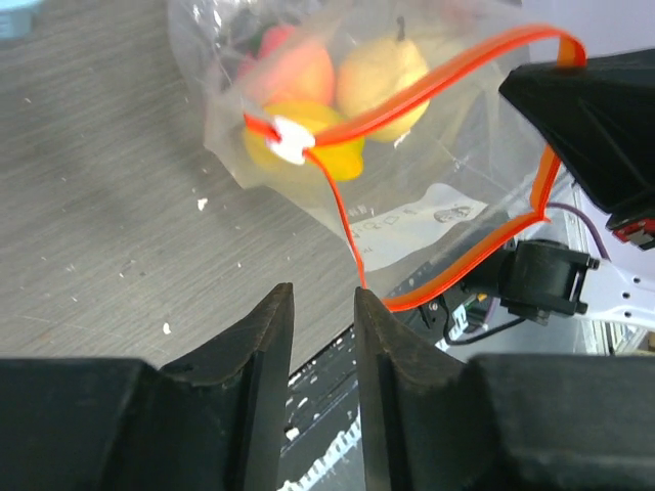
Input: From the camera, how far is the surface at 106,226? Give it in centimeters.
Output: Somewhere near 29.5 cm.
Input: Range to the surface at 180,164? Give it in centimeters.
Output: About 31.9 cm.
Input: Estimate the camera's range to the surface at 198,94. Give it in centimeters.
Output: 31.9 cm or so.
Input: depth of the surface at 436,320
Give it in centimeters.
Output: 51.1 cm.
